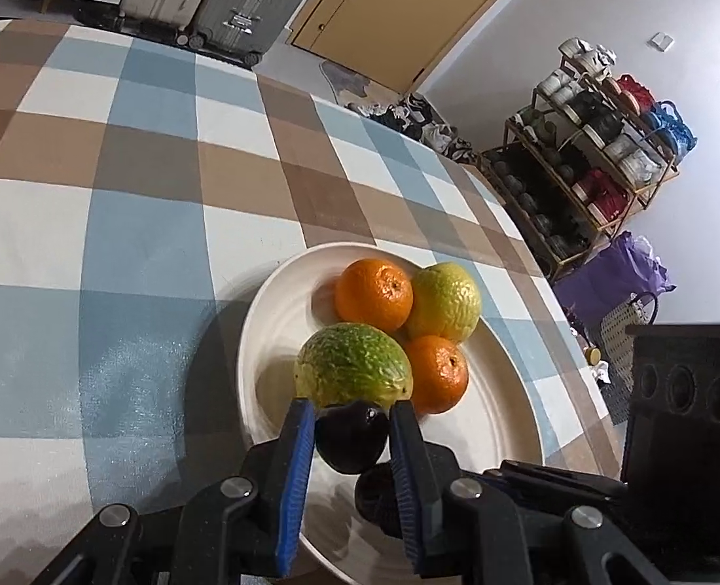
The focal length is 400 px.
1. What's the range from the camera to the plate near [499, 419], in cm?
24.5 centimeters
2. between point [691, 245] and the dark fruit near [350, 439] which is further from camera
Point [691, 245]
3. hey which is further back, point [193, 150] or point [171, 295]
Point [193, 150]
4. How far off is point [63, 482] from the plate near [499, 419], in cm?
24.3 centimeters
